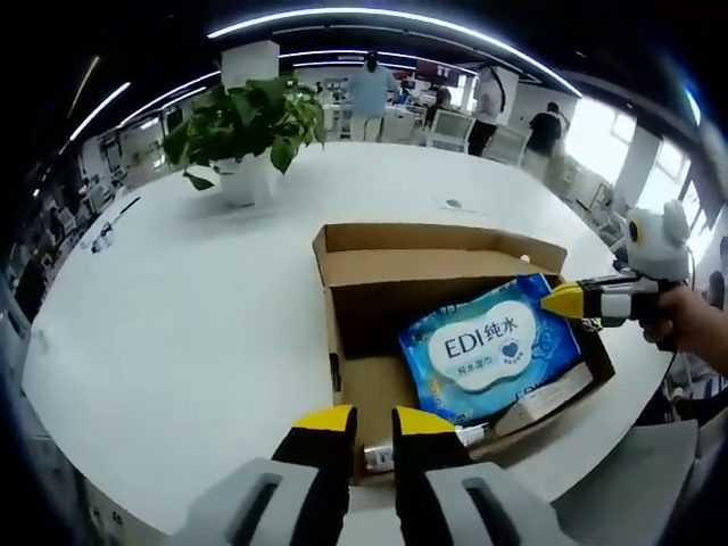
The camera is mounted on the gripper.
What's the distance to point (311, 258) from the camera position?
35.7 cm
If I'm looking through this camera, how far away is point (308, 178)?
57.0 cm
How far away does point (350, 130) sit from the point where this was shot?
225.2 cm
Which is farther from the spot the photo was taken from, point (342, 112) or point (232, 400)?
Point (342, 112)
How far is point (332, 291) away from point (350, 130)?
280.6 cm
